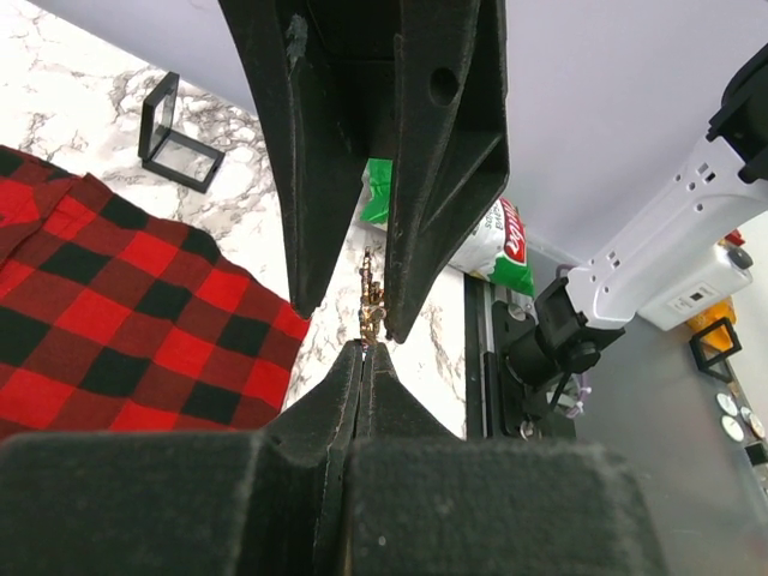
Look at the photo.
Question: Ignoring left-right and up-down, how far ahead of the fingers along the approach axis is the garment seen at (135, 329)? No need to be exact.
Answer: Around 15 cm to go.

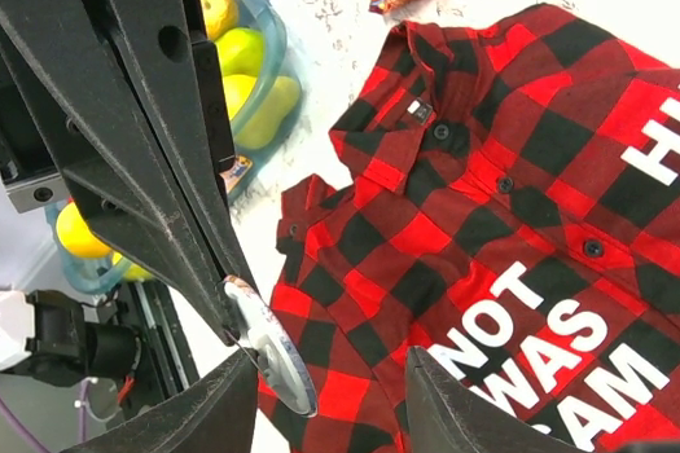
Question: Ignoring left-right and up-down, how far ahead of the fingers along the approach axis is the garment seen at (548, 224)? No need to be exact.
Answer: Around 18 cm to go.

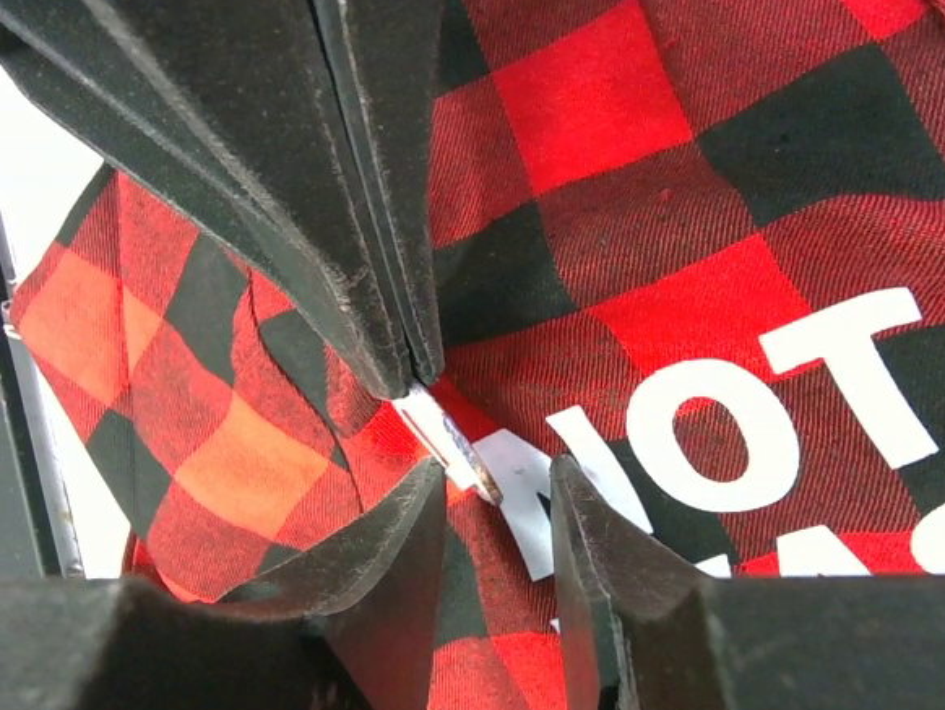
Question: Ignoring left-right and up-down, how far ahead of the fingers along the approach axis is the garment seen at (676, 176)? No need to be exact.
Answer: Around 5 cm to go.

